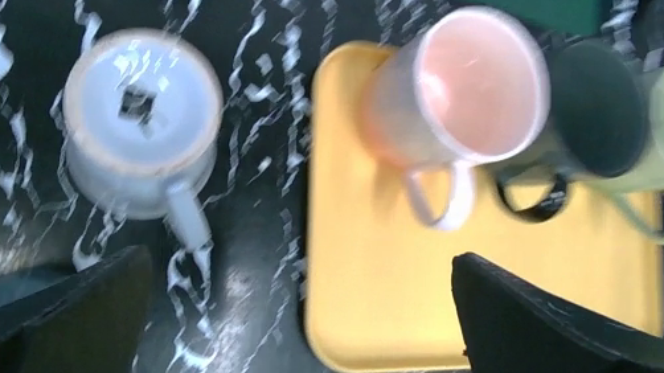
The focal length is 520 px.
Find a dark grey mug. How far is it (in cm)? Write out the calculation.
Location: (594, 134)
Opposite edges: (530, 222), (622, 57)
Apparent size = √((622 - 530)² + (222 - 57)²) = 189 px
True size ≈ 12.4 cm
Distance = focal length × true size / apparent size = 520 × 12.4 / 189 = 34.1 cm
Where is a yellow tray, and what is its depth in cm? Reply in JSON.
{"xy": [380, 311], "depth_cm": 35.1}
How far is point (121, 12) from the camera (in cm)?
31.9
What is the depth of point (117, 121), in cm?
22.6
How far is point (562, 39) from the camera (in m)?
0.43
